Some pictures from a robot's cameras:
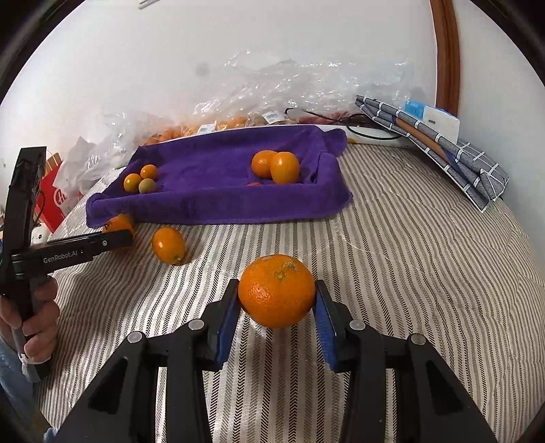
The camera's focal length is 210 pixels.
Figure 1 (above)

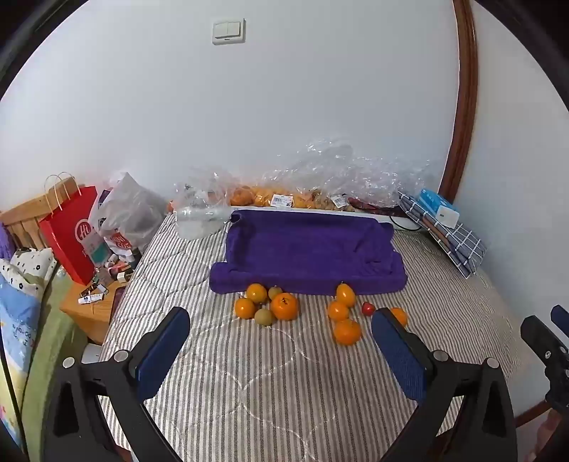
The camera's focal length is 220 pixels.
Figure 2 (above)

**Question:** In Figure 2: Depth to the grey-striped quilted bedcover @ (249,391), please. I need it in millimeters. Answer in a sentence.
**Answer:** It's about 236 mm away.

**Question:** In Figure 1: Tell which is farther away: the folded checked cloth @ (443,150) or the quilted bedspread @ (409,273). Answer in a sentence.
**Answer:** The folded checked cloth is more distant.

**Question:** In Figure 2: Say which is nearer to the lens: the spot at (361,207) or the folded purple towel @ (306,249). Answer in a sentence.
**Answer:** The nearer one is the folded purple towel @ (306,249).

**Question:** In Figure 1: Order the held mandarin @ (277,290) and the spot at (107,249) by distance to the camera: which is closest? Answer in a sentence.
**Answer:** The closer one is the held mandarin @ (277,290).

